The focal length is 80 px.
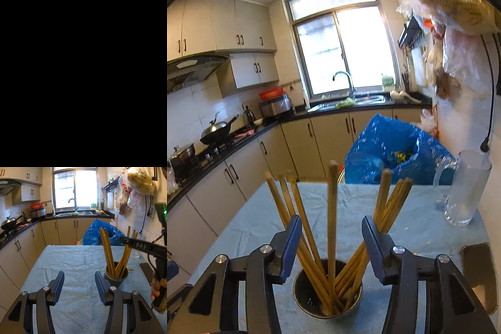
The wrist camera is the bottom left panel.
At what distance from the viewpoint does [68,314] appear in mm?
191

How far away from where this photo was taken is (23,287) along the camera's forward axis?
0.252m

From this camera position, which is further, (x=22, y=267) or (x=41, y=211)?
(x=41, y=211)

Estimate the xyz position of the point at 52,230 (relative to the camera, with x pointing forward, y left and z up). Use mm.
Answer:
(1460, 612, 395)

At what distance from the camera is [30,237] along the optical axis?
3.508 feet

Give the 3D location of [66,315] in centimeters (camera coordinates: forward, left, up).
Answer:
(18.8, 5.2, -21.2)

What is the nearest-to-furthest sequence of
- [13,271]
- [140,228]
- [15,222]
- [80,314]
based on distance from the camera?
[80,314], [140,228], [13,271], [15,222]

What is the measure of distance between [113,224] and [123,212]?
26.9 centimetres

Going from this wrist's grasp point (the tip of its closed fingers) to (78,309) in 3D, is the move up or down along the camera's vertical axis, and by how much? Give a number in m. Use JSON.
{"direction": "down", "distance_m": 0.160}

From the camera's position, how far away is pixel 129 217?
782 millimetres

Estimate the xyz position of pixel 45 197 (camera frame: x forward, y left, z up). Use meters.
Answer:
(1.486, 0.943, 1.349)

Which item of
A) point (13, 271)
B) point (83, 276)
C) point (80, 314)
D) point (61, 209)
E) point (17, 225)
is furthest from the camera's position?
point (61, 209)

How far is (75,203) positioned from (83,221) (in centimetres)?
67.8

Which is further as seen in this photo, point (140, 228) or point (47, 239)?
point (47, 239)

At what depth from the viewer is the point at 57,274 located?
33.7 cm

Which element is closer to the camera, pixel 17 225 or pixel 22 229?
pixel 22 229

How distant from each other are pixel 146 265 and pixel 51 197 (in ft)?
7.034

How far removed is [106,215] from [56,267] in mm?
1281

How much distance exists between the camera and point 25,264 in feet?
3.112

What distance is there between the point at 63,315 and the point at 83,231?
1.397m

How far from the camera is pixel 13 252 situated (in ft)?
2.287

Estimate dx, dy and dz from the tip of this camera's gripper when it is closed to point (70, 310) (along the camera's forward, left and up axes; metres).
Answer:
(0.076, 0.033, -0.163)

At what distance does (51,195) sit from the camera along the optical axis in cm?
148.2

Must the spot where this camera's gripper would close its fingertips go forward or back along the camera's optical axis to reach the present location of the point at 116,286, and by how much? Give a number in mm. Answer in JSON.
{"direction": "forward", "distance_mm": 102}

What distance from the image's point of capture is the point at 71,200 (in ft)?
5.566

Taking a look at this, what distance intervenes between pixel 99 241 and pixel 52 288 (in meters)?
0.763

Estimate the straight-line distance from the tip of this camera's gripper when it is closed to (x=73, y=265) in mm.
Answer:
271
